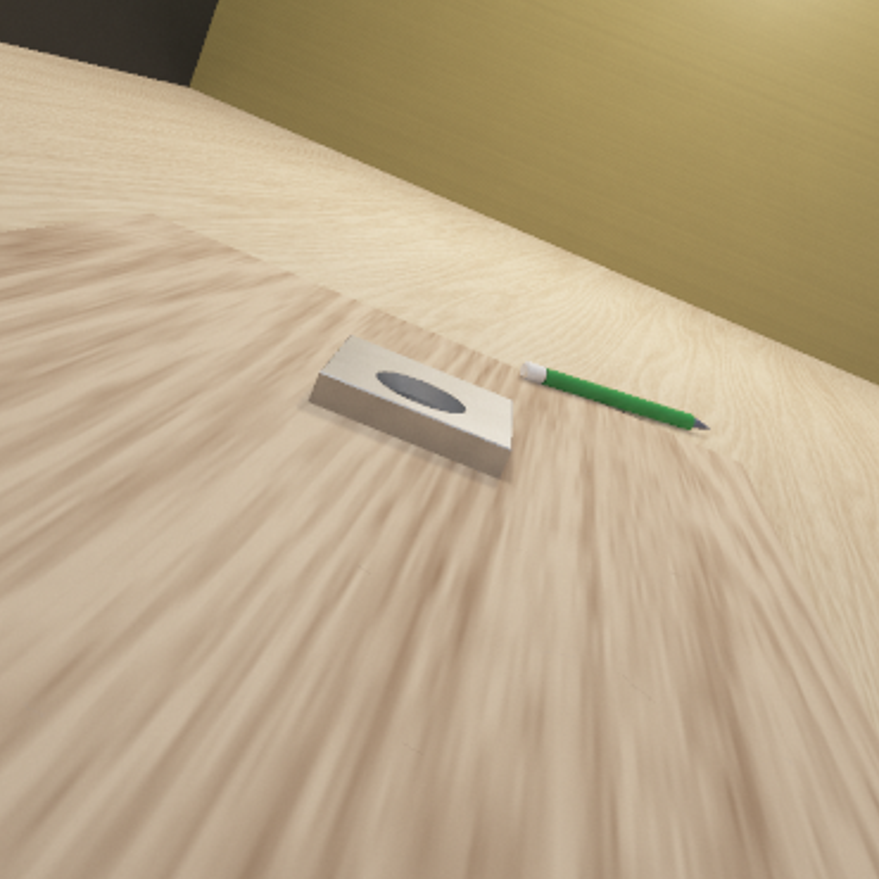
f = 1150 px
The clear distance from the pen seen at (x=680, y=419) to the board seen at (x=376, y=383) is 0.096 m.
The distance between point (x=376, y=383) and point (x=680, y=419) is 0.228 m.
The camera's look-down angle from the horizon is 15 deg.
